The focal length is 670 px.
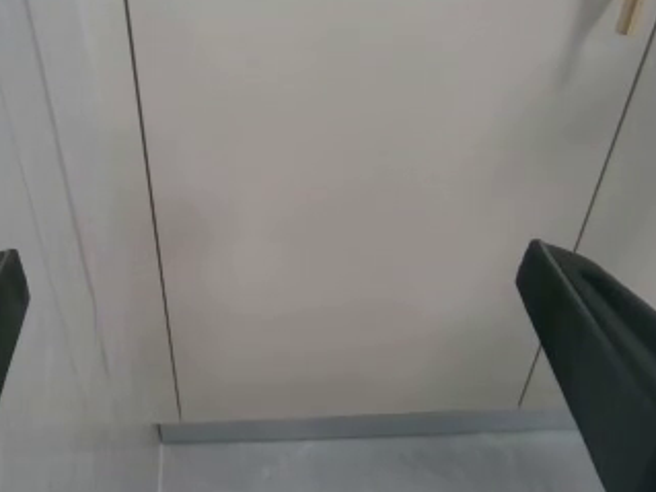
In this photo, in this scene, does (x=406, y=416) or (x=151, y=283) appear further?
(x=406, y=416)

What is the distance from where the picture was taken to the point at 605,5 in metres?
0.515

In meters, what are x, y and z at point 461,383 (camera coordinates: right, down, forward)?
(0.147, 0.156, 0.774)

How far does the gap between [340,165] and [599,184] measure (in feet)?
0.767

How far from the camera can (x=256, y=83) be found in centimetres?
49.3

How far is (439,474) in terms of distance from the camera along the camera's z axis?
85.4cm

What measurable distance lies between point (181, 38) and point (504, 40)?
0.232 m

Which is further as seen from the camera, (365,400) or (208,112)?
(365,400)

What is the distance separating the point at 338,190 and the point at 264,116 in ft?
0.314

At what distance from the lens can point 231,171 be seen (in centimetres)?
53.4

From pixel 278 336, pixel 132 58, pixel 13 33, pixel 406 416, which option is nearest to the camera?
pixel 13 33

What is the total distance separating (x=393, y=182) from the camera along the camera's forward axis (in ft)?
1.886

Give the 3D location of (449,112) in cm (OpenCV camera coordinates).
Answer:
(9.0, -10.2, 54.4)

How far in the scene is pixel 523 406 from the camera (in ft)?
2.696

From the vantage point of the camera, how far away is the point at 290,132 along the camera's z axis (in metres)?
0.525

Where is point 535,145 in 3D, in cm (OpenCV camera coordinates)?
(16.5, -8.0, 58.1)

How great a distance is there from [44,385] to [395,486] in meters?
0.584

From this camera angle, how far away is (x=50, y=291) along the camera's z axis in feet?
1.195

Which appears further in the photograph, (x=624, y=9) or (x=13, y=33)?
(x=624, y=9)

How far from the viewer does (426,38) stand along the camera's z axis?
1.642 feet

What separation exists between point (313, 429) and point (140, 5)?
59.1 centimetres

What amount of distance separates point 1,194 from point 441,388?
23.02 inches

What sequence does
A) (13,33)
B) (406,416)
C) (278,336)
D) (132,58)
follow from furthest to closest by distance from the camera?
1. (406,416)
2. (278,336)
3. (132,58)
4. (13,33)
